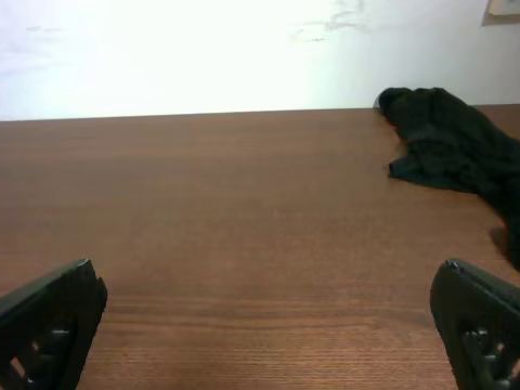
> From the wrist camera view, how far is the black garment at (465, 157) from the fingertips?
approx. 43.2 centimeters
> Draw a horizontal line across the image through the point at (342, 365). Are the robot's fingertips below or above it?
above
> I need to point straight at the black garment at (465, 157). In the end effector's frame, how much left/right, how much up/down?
right 24.7 centimeters and down 6.9 centimeters
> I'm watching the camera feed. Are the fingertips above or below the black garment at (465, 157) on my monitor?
below
